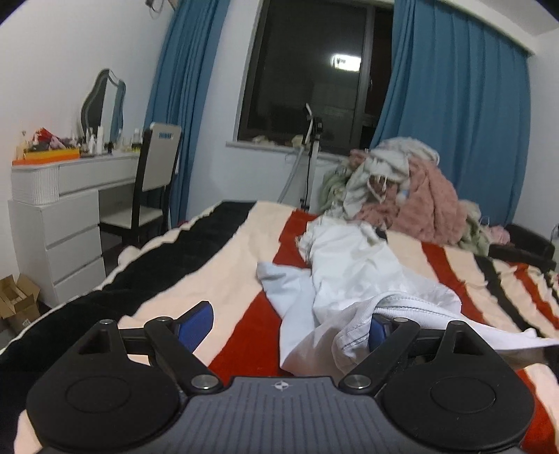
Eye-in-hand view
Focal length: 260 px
Q1. Has point (225, 310) got more than 1.7 feet of space between it and the camera? Write 1 for yes and 0 for no.
A1. 0

Q2. In terms of distance from the camera, does point (298, 284) exceed point (414, 108)? Write 1 for yes and 0 for no.
A2. 0

Q3. How far from the camera would you say point (423, 80) is (feet)?
A3. I'd say 4.7 feet.

Q4. At what distance from the camera does point (499, 189) appear (feet)?
A4. Its depth is about 5.1 feet.

Q5. Give the 3D distance separating point (422, 86) and point (499, 189). In feet, please.
A5. Straight line: 3.4 feet.

